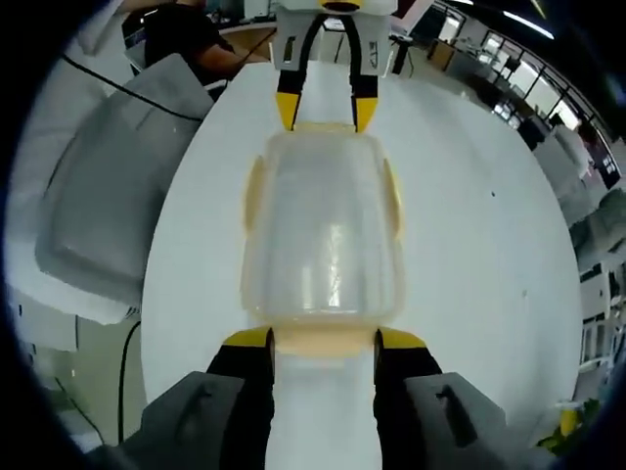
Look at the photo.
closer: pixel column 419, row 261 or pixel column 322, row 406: Pixel column 322, row 406.
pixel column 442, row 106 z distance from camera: 444 millimetres.
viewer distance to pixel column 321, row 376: 180 millimetres.
